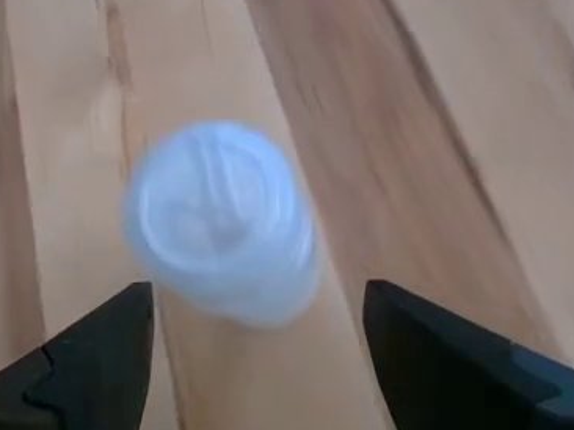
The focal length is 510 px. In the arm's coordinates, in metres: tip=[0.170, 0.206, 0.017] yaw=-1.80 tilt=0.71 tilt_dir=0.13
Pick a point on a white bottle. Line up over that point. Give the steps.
White bottle: at (220, 231)
Spot straight below the gripper: (268, 299)
Error right in the image ≈ -0.003 m
Error up in the image ≈ 0.008 m
Image right, in the arm's axes = (cos(yaw), sin(yaw)) = (cos(-1.80), sin(-1.80)) = (-0.227, -0.974)
Image up, in the arm's axes = (-sin(yaw), cos(yaw)) = (0.974, -0.227)
Move = error right * image right + error up * image up = -0.003 * (-0.227, -0.974) + 0.008 * (0.974, -0.227) = (0.008, 0.001) m
Goal = tip + move = (0.170, 0.206) + (0.008, 0.001) = (0.178, 0.207) m
Distance to move = sqrt(0.008^2 + 0.001^2) = 0.008 m
Lined up before the move (within 0.02 m)? 0.008 < 0.02, so yes
